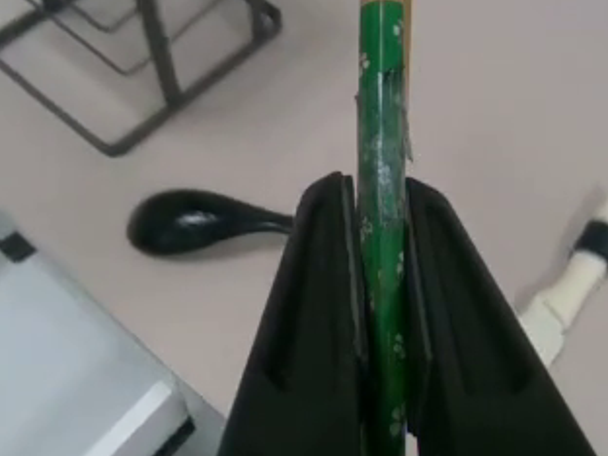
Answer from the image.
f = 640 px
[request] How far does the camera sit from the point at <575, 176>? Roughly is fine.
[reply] Roughly 0.45 metres.
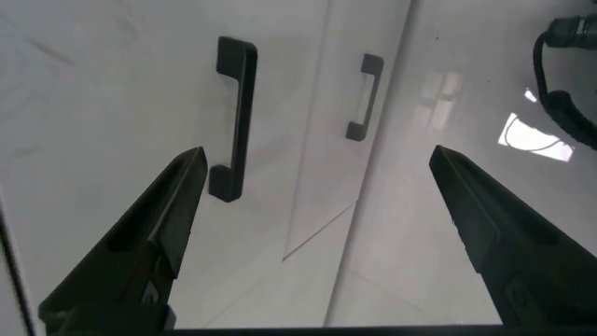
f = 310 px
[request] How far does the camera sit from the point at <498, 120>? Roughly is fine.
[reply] Roughly 0.45 metres.
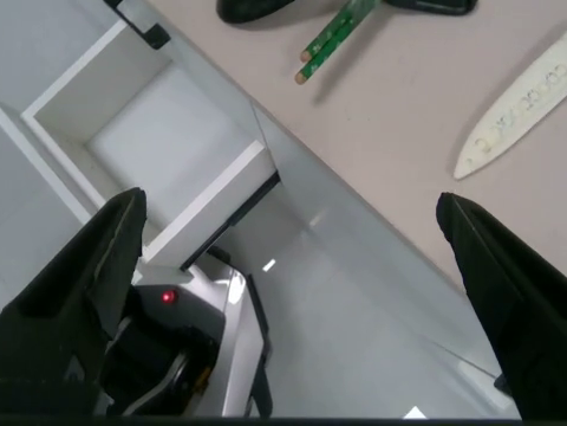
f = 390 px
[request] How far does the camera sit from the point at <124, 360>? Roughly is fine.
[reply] Roughly 0.89 metres.
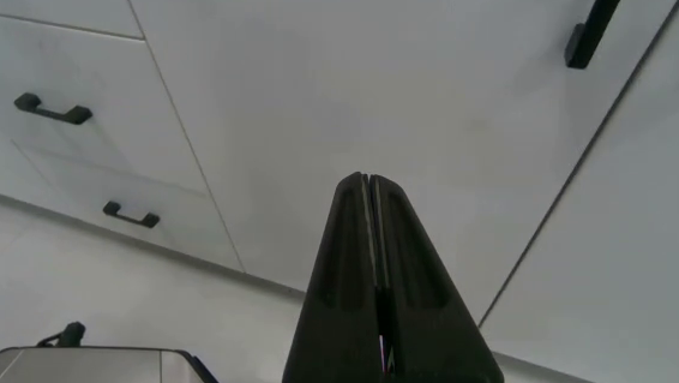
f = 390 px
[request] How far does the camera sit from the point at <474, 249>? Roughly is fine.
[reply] Roughly 0.45 metres.
